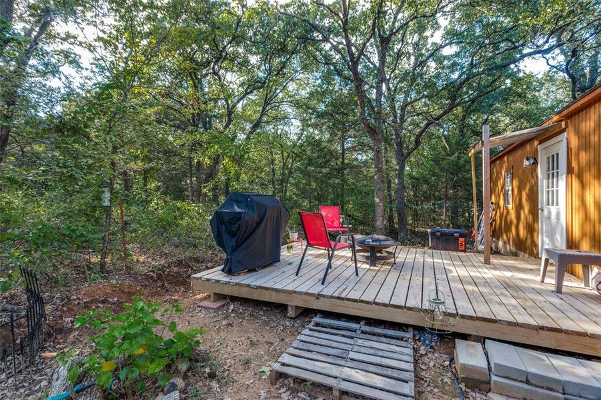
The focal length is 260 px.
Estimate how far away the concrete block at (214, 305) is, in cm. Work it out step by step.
Edge pixels: (198, 304), (225, 303)
Actual size ≈ 35.2 cm
Size in the image = √((225 - 198)² + (304 - 303)²) = 27 px
Distance from the camera = focal length × actual size / size in the image = 260 × 35.2 / 27 = 339.0 cm
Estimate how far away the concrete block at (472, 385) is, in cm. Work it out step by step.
Edge pixels: (459, 381), (490, 387)
Actual size ≈ 22.3 cm
Size in the image = √((490 - 459)² + (387 - 381)²) = 32 px
Distance from the camera = focal length × actual size / size in the image = 260 × 22.3 / 32 = 181.2 cm
